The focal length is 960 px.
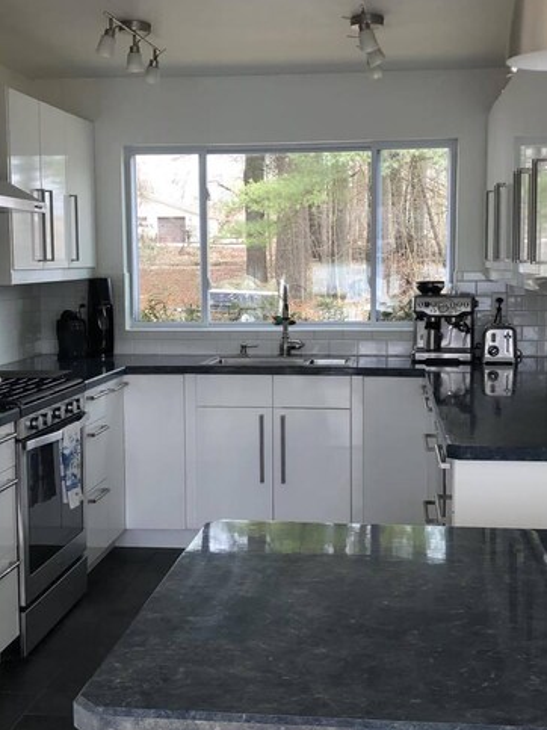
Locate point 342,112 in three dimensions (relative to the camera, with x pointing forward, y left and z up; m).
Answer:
(5.19, -0.37, 1.37)

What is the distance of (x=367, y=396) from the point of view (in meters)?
4.73

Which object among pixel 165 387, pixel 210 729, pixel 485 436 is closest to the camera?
pixel 210 729

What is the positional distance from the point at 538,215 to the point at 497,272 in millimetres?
1336

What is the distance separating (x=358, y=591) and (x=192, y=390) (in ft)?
10.8

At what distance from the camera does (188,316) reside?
18.1 feet

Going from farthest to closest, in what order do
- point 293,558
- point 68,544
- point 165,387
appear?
point 165,387 > point 68,544 > point 293,558

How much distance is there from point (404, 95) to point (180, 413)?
2.08 m

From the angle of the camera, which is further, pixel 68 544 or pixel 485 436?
pixel 68 544

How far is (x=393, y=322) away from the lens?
5332 millimetres

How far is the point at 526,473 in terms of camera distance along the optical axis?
267cm

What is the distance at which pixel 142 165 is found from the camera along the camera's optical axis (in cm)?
541

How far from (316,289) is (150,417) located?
1.23 metres

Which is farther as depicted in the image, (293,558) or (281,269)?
(281,269)

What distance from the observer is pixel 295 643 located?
136cm

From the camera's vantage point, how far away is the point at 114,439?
469cm

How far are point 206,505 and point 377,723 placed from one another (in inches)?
149

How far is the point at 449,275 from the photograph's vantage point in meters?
5.28

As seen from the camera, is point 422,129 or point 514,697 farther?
point 422,129

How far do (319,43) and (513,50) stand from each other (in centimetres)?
340

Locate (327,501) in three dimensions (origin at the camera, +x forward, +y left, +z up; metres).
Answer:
(4.79, -0.27, -0.68)

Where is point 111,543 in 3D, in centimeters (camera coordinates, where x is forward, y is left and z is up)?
(476, 81, -88)

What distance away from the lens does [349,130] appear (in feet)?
17.1
